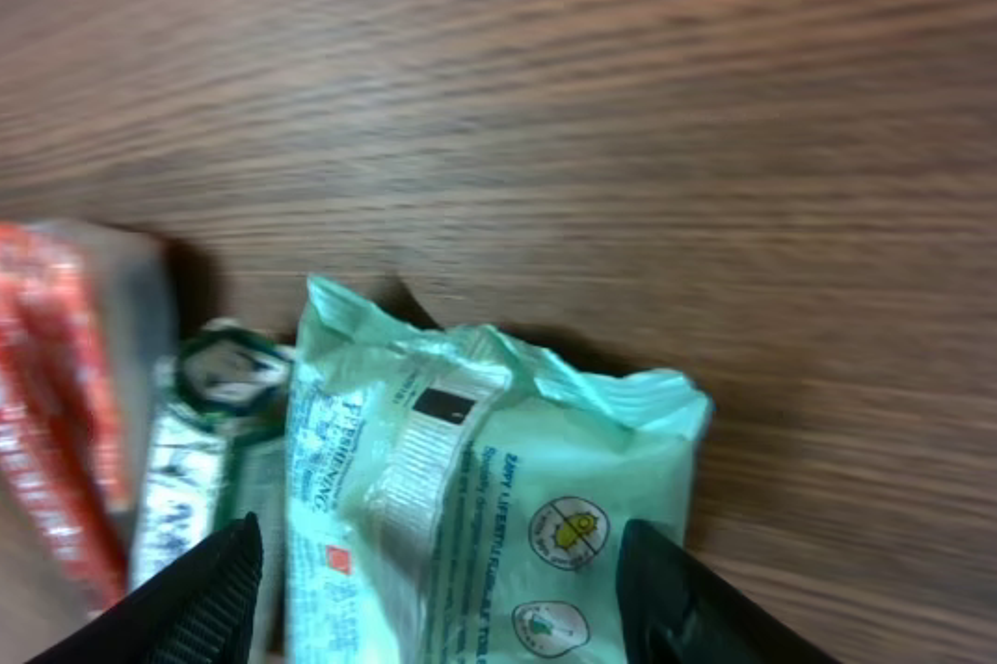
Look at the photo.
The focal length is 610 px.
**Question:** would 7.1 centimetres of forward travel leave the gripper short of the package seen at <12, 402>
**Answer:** no

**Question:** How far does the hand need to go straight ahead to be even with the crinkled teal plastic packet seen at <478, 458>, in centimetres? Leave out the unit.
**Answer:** 0.7

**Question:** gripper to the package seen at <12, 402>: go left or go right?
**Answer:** left

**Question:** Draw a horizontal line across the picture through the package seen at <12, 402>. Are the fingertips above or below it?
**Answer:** below

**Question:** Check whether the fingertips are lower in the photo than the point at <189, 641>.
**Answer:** no

